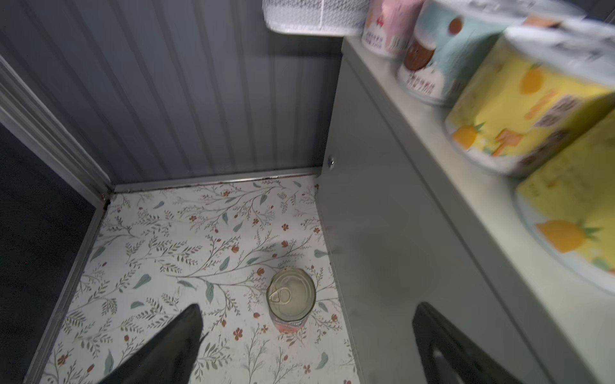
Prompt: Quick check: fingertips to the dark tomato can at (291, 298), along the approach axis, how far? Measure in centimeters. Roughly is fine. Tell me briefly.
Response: Close to 16 cm.

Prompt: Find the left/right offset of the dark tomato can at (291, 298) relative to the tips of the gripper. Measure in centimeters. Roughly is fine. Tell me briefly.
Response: 2 cm to the left, approximately.

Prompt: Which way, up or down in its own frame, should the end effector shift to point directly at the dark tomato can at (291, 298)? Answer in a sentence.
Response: You'd move down.

